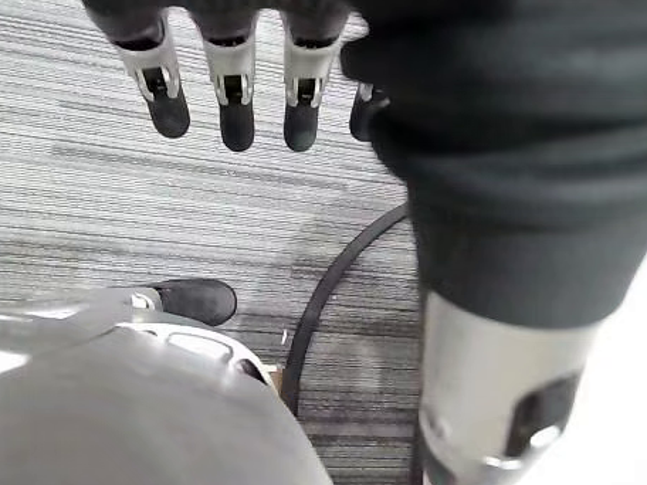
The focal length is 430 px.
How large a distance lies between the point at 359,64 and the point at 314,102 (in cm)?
11.4

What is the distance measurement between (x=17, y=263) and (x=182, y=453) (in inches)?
20.58

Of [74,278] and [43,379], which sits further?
[74,278]

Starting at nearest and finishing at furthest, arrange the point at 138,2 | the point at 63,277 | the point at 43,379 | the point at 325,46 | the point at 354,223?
the point at 138,2 → the point at 43,379 → the point at 325,46 → the point at 63,277 → the point at 354,223

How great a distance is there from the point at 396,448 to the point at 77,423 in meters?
0.56

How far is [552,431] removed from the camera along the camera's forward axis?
0.262 ft

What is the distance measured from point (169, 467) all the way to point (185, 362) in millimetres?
75

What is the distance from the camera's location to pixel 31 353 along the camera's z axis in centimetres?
13.0

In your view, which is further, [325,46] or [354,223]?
[354,223]

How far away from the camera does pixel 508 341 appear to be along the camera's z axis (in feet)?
0.23

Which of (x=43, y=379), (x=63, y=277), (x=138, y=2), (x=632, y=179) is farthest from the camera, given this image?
(x=63, y=277)

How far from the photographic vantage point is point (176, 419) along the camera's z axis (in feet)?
0.36

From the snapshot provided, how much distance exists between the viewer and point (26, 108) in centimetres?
52.7

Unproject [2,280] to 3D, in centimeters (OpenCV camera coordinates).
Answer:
(-38.8, 4.5, 48.5)

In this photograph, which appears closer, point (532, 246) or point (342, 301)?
point (532, 246)

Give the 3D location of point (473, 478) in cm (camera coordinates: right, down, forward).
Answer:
(2.9, 4.7, 8.8)

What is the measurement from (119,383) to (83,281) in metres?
0.45

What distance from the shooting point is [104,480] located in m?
0.08

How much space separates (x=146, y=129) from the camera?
564mm

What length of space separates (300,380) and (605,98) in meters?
0.55

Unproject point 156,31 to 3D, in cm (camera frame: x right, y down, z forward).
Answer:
(-4.9, -6.2, 12.3)

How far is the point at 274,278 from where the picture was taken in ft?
1.88

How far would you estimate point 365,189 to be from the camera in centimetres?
63.3
